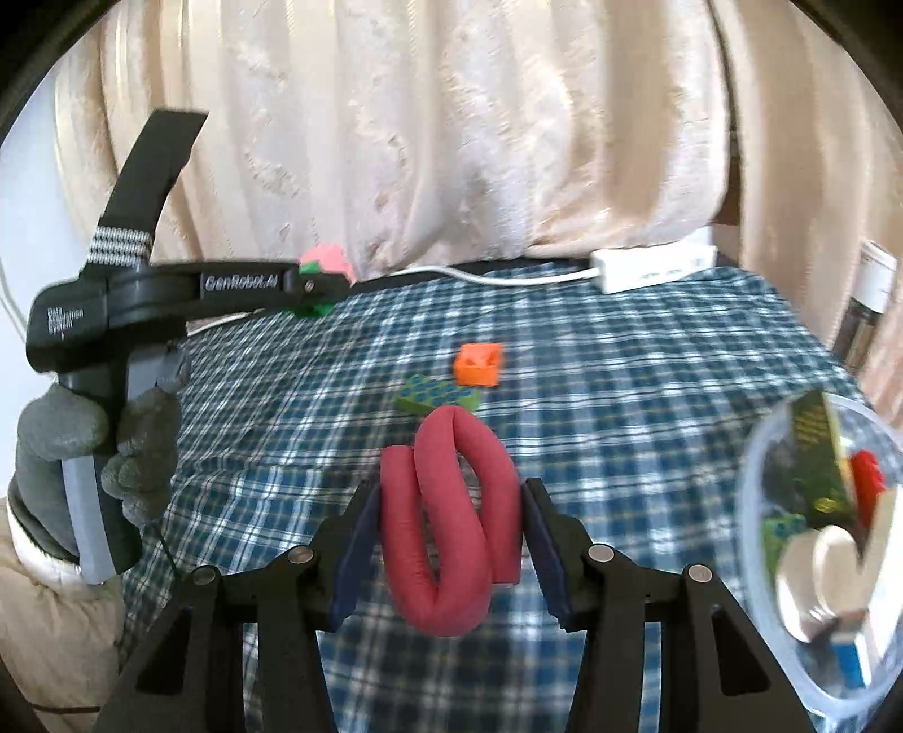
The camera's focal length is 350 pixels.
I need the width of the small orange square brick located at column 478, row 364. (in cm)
approx. 3.9 centimetres
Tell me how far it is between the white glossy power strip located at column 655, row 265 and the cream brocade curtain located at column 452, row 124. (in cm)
approx. 27.6 centimetres
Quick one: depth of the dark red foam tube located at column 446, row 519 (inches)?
approx. 3.9 inches
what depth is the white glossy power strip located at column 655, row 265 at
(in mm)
approx. 338 millimetres
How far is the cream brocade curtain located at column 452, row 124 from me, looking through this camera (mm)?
approx. 278 millimetres
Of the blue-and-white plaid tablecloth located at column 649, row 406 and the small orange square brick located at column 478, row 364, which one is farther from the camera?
the small orange square brick
